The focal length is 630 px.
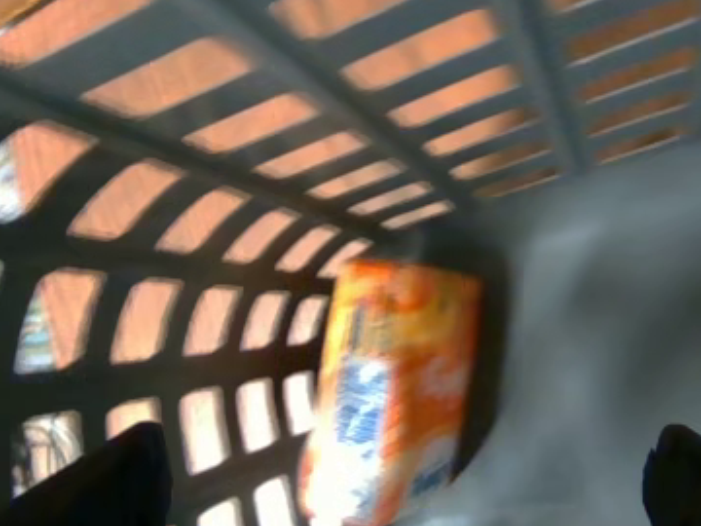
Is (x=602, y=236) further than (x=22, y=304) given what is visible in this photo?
Yes

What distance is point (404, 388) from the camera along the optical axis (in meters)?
0.180

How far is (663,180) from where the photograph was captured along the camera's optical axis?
0.640 feet

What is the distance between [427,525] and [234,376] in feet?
0.289

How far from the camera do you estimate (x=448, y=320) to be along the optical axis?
197 mm

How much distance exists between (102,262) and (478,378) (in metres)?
0.129

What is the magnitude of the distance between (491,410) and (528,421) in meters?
0.013

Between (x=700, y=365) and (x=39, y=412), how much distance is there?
18.0 centimetres

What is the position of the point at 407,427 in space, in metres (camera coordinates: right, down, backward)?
(0.017, 0.047, -0.181)

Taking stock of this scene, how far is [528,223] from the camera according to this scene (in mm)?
213

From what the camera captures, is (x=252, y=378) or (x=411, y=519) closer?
(x=252, y=378)

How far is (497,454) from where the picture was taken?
0.697ft

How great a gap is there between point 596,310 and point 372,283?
0.254 feet

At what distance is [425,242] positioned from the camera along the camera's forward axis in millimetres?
228

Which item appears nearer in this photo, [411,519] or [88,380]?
[88,380]

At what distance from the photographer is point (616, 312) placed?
0.200m

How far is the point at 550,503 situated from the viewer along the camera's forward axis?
20.4 cm

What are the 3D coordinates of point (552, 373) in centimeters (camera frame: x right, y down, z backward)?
(6.7, 3.6, -20.7)

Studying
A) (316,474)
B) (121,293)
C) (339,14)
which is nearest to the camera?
(121,293)

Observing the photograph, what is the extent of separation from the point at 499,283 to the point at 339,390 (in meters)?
0.070

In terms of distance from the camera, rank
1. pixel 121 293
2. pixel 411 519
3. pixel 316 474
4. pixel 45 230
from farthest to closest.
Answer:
1. pixel 411 519
2. pixel 316 474
3. pixel 121 293
4. pixel 45 230

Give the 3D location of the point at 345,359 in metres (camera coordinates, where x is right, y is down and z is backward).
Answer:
(-0.001, 0.027, -0.183)

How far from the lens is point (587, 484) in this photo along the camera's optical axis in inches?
7.84
